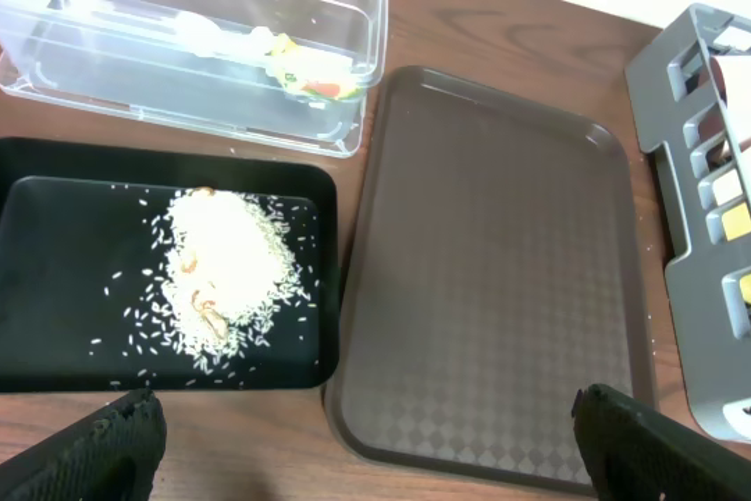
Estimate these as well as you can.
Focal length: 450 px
Question: What is the projected distance from the fingertips to the black tray located at (46, 230) along the approach direction? I need it in centimeters.
Answer: 25.0 centimeters

Question: Does the black tray located at (46, 230) appear on the right-hand side relative to the gripper?
Answer: no

